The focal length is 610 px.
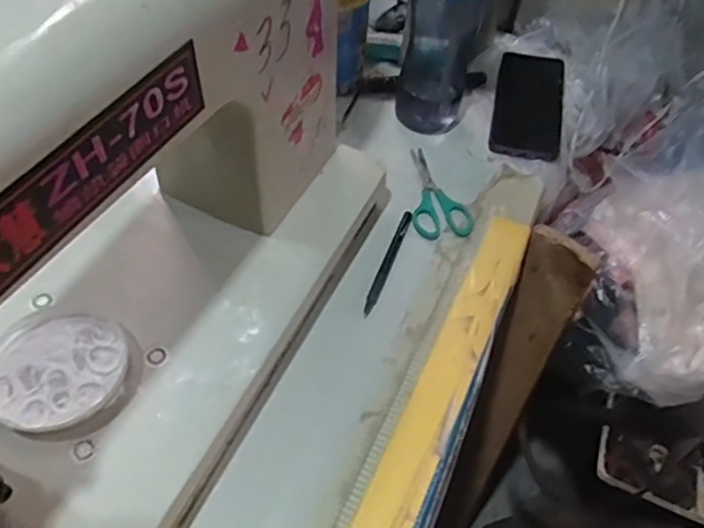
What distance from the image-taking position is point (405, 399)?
1.624 feet

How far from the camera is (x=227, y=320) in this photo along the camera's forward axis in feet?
1.53

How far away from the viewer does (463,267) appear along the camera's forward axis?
571 mm

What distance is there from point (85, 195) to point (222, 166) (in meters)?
0.18

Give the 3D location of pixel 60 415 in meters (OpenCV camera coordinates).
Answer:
(-0.189, 0.099, 0.411)

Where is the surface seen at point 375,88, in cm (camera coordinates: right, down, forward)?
(2.8, -20.1, 70.2)

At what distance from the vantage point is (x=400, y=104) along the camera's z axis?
0.69 metres

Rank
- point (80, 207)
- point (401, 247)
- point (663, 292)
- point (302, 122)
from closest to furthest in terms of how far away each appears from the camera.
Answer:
point (80, 207), point (302, 122), point (401, 247), point (663, 292)

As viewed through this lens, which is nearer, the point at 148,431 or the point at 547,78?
the point at 148,431

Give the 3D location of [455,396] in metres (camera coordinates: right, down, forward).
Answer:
(0.084, 0.107, 0.491)

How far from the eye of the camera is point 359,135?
0.68 meters

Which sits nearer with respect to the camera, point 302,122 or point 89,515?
point 89,515

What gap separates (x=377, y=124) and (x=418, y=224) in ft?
0.49

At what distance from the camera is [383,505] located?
0.44 m

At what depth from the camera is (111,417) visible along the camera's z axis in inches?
16.47

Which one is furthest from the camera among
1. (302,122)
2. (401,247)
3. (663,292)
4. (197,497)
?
(663,292)

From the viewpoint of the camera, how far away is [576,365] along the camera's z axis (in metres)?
0.71

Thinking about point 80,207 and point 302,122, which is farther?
point 302,122

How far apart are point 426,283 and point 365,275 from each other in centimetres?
5.7

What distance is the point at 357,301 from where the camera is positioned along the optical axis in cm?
53.6

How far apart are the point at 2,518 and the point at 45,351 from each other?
0.365 ft

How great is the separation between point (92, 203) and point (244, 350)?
18.3 cm

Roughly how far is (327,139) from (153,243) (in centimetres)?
17.4
